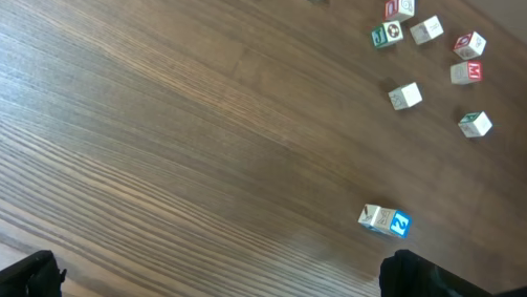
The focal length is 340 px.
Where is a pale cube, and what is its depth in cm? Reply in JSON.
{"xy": [475, 125], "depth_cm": 54.6}
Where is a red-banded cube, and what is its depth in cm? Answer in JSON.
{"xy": [466, 70], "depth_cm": 55.3}
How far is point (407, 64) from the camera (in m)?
0.550
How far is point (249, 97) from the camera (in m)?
0.467
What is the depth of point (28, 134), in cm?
38.6
